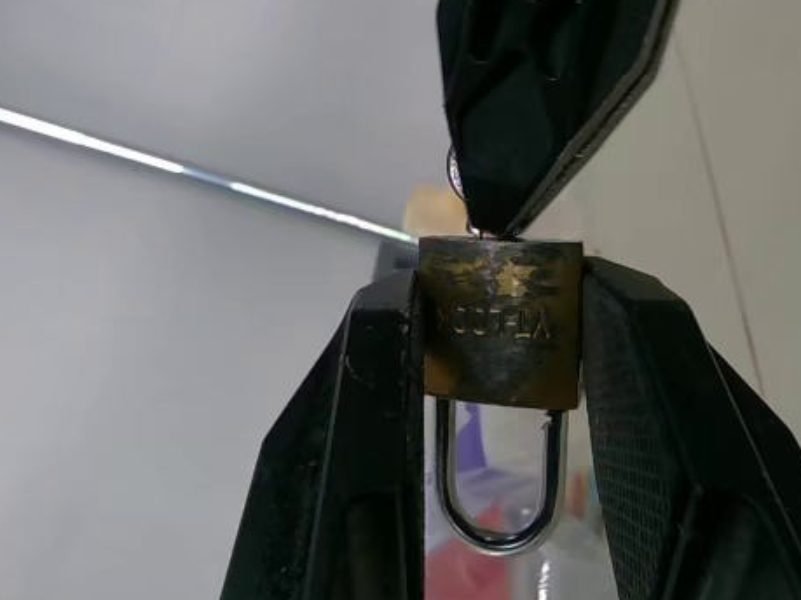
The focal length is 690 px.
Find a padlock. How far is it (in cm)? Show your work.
Position in the image: (501, 299)
Endpoints: (498, 404), (501, 242)
Size in the image = √((501 - 498)² + (404 - 242)²) = 162 px
True size ≈ 2.4 cm
Distance from the camera = focal length · true size / size in the image = 690 · 2.4 / 162 = 10.2 cm
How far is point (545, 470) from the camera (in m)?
0.111
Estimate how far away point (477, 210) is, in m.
0.101
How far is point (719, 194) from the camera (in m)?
0.379
